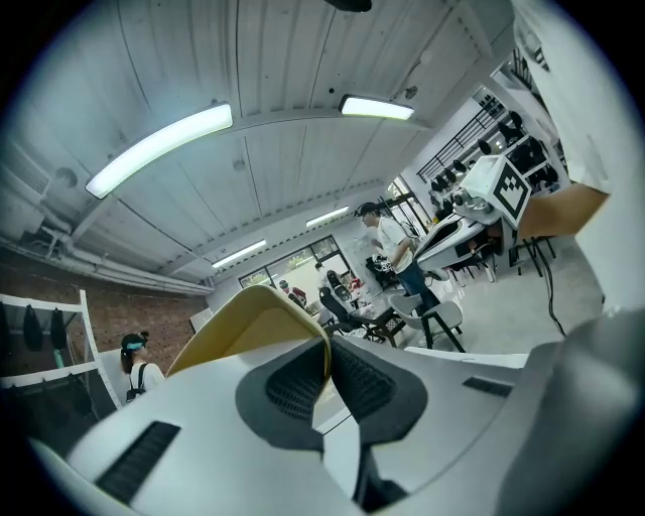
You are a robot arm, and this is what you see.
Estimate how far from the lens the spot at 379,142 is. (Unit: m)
Close to 2.345m.
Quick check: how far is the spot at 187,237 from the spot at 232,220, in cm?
Around 82.7cm.
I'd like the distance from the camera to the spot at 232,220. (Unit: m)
Looks like 2.425m.
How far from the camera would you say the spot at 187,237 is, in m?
Looks like 2.051m.
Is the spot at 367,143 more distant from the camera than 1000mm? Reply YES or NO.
YES
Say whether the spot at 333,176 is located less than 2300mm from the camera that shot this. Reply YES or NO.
NO
